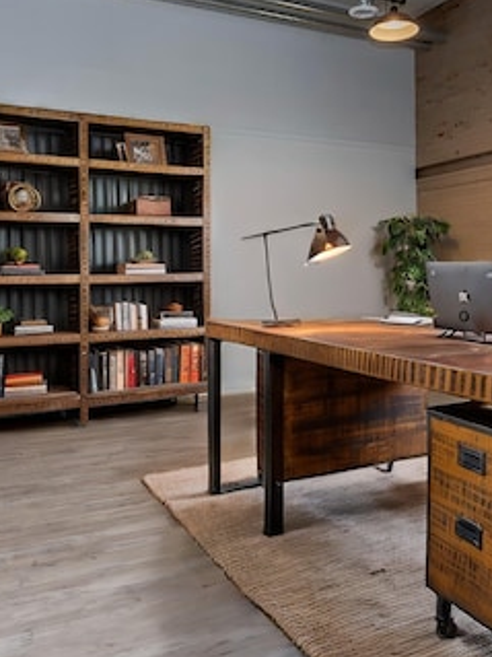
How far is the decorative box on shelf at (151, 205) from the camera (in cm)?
501.6
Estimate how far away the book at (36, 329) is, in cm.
457.0
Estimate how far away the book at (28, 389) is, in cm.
452.5
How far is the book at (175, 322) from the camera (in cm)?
500.8
